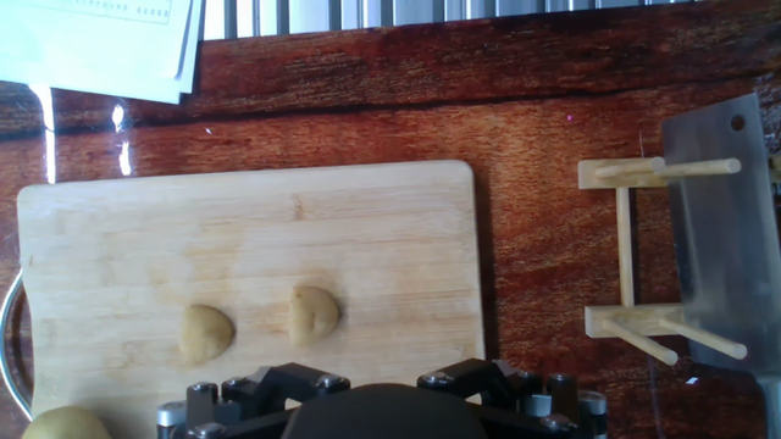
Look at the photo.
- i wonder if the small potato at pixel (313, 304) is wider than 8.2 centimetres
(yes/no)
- No
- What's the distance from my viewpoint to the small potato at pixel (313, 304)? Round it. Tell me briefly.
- Roughly 39 centimetres.
